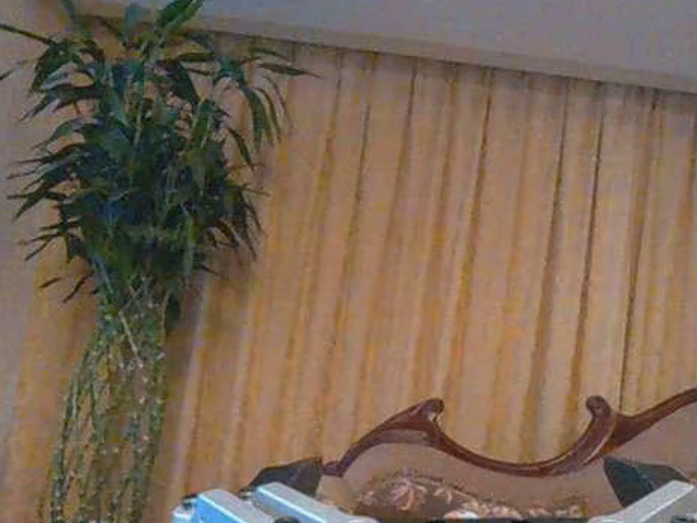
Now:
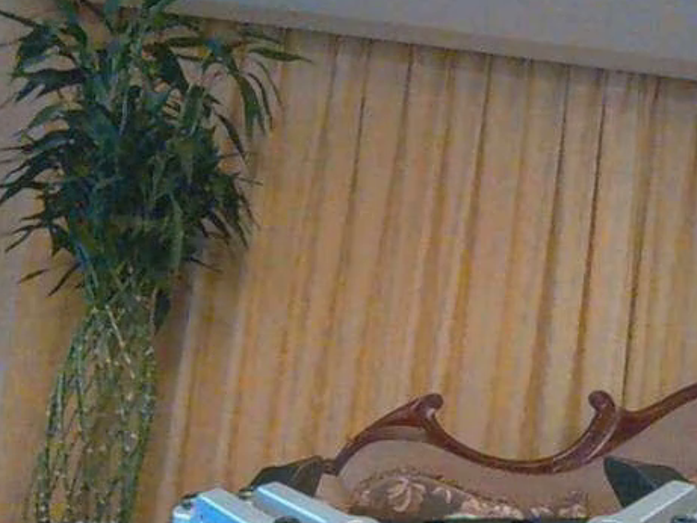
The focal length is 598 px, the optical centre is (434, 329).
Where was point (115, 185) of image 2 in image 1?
[129, 195]
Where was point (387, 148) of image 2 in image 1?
[391, 159]
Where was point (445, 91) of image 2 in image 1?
[447, 104]
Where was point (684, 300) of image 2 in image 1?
[680, 307]
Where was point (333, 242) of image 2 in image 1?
[338, 250]
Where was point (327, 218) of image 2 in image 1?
[332, 227]
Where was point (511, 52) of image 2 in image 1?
[512, 66]
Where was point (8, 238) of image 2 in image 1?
[27, 247]
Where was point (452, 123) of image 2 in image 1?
[455, 134]
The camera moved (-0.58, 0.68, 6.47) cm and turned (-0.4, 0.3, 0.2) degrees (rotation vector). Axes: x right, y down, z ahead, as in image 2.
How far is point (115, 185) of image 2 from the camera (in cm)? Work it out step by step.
Same point in image 1: (129, 195)
Lens distortion: small
With the camera's turn undone = (129, 195) rotated by (0.4, -0.3, -0.2) degrees = (124, 191)
Parallax in x = 124 - 115 = 9 px, too small to triangulate
Depth by eye ~ 173.6 cm
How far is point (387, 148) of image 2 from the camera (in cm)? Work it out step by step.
Same point in image 1: (391, 159)
Lens distortion: small
With the camera's turn undone = (391, 159) rotated by (0.4, -0.3, -0.2) degrees = (387, 155)
Parallax in y = 155 - 148 = 7 px, too small to triangulate
Depth by eye ~ 254.8 cm
